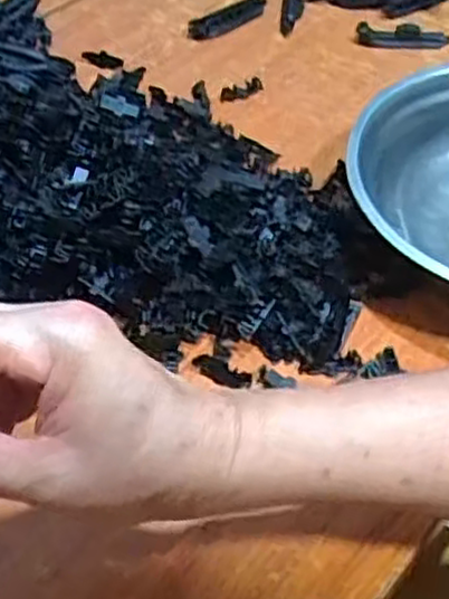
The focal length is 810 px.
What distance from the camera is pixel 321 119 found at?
60.2 cm

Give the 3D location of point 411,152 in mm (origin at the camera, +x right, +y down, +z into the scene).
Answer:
(129, -102, 550)

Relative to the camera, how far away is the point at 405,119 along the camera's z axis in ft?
1.784

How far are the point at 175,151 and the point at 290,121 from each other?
0.128m

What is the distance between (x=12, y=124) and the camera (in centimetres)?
50.5

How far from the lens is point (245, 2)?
2.229 feet

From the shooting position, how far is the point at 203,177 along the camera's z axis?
1.643 ft

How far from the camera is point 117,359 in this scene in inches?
11.44

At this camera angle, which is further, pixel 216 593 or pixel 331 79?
pixel 331 79

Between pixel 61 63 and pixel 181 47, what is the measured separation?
0.103 m

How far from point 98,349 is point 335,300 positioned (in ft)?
0.732

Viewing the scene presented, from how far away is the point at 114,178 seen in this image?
475mm

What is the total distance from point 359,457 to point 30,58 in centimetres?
43.0

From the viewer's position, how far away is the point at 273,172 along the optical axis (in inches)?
21.94

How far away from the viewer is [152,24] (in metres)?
0.697

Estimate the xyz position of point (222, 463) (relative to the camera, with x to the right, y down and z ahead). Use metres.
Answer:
(0.000, 0.059, 0.301)

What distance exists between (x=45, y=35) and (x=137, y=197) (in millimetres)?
277

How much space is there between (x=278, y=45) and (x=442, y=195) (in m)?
0.211

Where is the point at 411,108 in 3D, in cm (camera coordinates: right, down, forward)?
(12.8, -13.0, 54.3)
